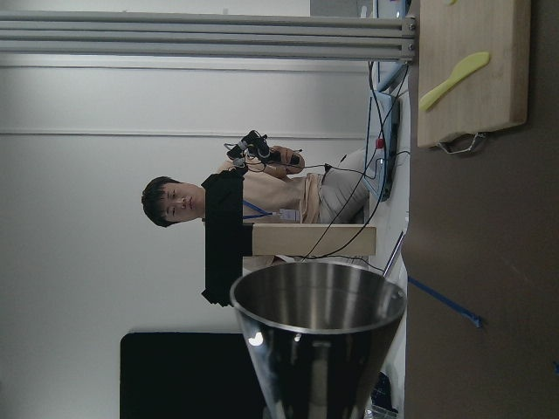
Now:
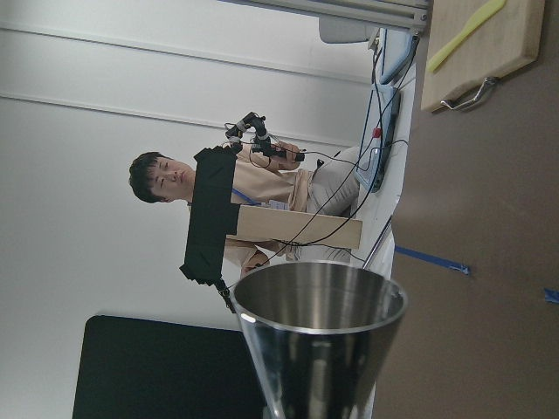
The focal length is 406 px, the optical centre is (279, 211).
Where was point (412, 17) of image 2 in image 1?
[400, 48]
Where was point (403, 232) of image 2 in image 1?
[415, 264]
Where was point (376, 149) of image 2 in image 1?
[380, 160]
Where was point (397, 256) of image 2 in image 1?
[411, 287]
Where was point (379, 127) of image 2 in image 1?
[381, 137]
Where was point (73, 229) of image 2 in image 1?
[96, 253]
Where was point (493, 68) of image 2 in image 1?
[483, 126]
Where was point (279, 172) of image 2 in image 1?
[288, 177]
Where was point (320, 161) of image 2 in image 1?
[327, 166]
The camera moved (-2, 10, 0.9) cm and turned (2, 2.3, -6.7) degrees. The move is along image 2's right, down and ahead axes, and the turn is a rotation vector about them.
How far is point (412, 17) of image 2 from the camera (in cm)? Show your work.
Match in image 1: (400, 48)
Lens distortion: small
With the camera's turn undone = (400, 48) rotated by (-2, -2.3, 6.7) degrees = (398, 80)
Parallax in y = 80 - 17 = 63 px
Pixels from centre = 80 - 211 = -131 px
Depth = (focal length * move down - pixels from centre * move ahead) / parallax = (406 * 10 - (-131) * 0.9) / 63 = (4060 - (-117.9)) / 63 = 4177.9 / 63 = 66.3 cm
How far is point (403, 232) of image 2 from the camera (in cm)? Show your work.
Match in image 1: (415, 264)
Lens distortion: small
With the camera's turn undone = (415, 264) rotated by (-2, -2.3, 6.7) degrees = (390, 292)
Parallax in y = 292 - 232 = 60 px
Pixels from centre = 292 - 211 = 81 px
Depth = (focal length * move down - pixels from centre * move ahead) / parallax = (406 * 10 - 81 * 0.9) / 60 = (4060 - 72.9) / 60 = 3987.1 / 60 = 66.5 cm
